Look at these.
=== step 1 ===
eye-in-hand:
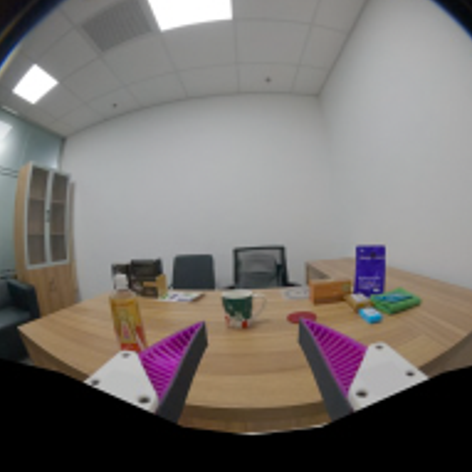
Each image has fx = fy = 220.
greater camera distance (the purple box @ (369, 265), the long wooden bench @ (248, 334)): the purple box
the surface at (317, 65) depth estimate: 145.1 cm
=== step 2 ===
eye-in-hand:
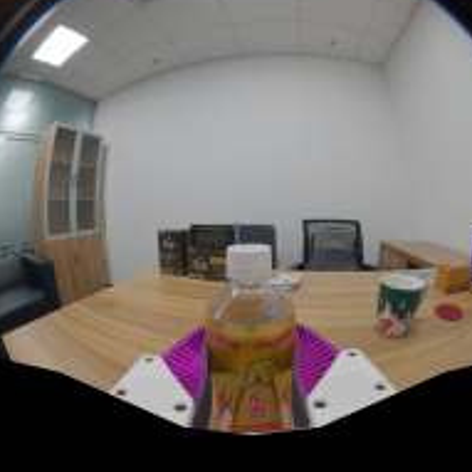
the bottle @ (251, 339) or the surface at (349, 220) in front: the bottle @ (251, 339)
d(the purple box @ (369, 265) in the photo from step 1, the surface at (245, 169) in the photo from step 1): 163.0 cm
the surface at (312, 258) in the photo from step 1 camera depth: 205.8 cm
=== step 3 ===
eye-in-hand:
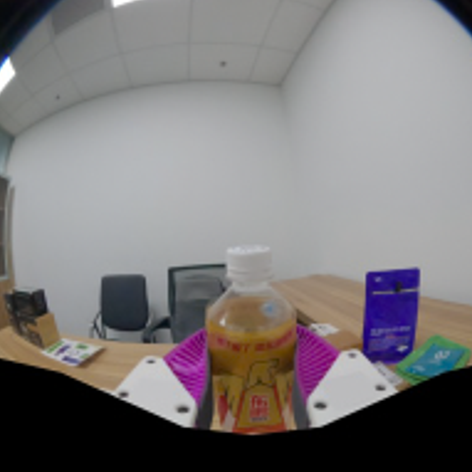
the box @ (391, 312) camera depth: 31.5 cm
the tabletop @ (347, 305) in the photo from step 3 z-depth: 72.6 cm
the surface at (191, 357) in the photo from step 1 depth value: 10.4 cm
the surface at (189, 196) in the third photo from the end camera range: 208.4 cm
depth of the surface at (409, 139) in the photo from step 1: 78.4 cm
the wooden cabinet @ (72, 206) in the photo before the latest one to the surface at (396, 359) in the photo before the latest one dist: 241.8 cm
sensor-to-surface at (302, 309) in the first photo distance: 66.1 cm
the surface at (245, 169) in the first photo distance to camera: 206.1 cm
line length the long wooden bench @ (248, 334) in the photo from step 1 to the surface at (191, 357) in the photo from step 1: 45.4 cm
